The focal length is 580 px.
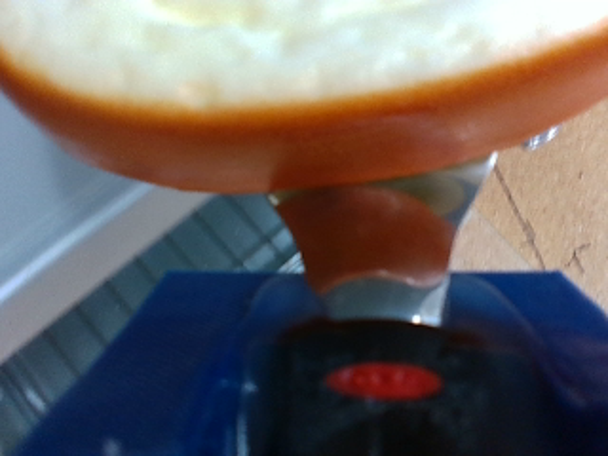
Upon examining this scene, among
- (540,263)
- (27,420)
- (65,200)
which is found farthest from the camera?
(540,263)

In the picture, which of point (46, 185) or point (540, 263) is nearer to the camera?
point (46, 185)

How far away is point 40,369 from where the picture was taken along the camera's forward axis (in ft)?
0.90

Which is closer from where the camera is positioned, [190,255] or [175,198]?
[175,198]

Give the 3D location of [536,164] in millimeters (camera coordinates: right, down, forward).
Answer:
(165, -46, 432)

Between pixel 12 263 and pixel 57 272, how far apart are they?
1.3 cm

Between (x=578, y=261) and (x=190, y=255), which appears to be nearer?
(x=190, y=255)

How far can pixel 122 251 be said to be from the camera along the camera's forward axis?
18.6 centimetres

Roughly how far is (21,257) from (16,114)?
1.80 inches

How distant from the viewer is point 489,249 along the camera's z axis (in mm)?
415

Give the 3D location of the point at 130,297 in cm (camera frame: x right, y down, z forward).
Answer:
(-8.9, 3.4, 28.2)

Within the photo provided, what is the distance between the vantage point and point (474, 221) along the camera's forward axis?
0.42 m

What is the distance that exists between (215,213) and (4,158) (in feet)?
0.42

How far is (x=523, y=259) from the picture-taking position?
1.352 ft

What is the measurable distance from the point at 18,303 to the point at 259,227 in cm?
14.0

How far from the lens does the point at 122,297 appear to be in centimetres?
28.1

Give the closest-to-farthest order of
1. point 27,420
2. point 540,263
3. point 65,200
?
point 65,200 → point 27,420 → point 540,263

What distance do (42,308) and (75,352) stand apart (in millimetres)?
103

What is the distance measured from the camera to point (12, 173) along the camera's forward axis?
17.7cm

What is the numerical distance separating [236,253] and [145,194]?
0.12m

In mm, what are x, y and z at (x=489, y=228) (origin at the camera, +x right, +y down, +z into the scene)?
(126, 1, 419)

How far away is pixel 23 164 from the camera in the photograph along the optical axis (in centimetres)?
17.8

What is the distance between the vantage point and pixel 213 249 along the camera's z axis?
0.963 ft
